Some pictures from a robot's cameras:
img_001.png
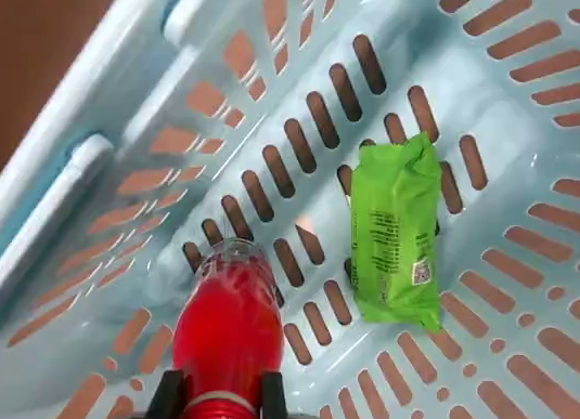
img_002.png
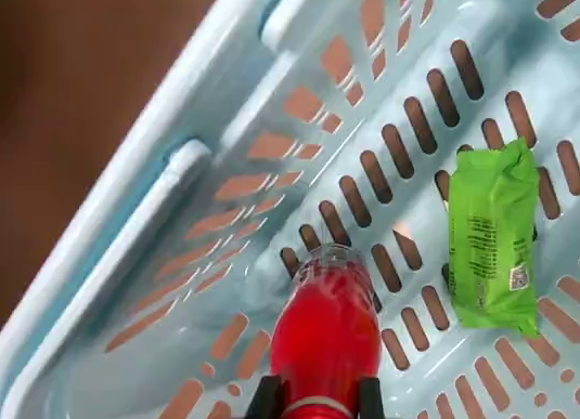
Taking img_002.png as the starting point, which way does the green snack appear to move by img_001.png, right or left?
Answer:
Left.
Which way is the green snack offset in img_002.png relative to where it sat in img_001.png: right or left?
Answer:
Right.
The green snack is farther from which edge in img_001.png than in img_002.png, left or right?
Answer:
Right.
